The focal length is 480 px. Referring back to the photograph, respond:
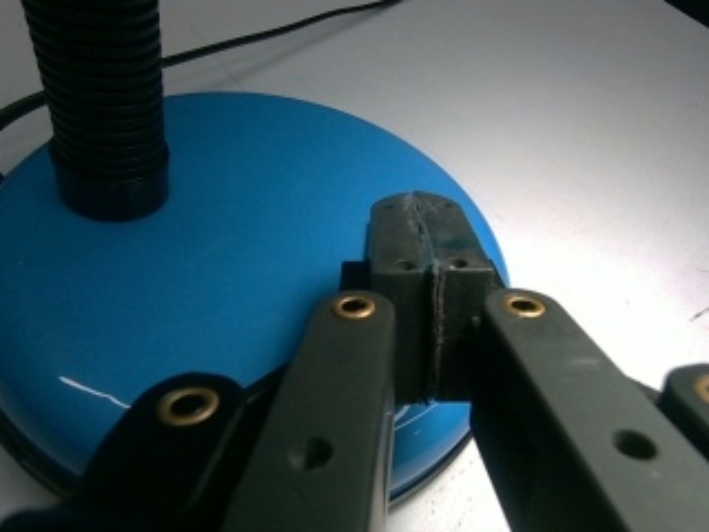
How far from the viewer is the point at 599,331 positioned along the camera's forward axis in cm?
16.3

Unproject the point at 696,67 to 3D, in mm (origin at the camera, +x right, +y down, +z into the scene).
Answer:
(290, -168, 386)

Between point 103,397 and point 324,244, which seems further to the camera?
point 324,244

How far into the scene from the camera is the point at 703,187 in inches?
9.78

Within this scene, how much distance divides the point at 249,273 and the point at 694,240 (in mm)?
207

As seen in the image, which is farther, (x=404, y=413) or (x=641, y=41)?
(x=641, y=41)

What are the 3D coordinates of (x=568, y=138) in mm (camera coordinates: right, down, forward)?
(115, -68, 250)

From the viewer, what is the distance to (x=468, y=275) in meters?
0.077

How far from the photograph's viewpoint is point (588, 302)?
171 millimetres

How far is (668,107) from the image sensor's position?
12.23 inches

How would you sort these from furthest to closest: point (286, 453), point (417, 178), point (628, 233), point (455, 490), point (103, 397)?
point (628, 233) → point (417, 178) → point (455, 490) → point (103, 397) → point (286, 453)

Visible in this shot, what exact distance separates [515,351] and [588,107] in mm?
274

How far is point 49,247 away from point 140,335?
0.104 ft

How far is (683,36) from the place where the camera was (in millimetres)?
446

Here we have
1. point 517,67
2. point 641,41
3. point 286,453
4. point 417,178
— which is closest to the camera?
point 286,453

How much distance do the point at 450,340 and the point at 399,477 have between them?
0.044 m

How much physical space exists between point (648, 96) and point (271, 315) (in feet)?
1.074

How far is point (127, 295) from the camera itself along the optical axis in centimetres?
10.7

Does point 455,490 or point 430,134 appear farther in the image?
point 430,134

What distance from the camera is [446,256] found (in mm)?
81

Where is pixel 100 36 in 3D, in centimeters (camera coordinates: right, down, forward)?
(-4.6, -4.2, 9.0)

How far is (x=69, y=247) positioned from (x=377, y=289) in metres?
0.076

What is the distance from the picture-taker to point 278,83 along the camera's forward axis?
0.221 metres
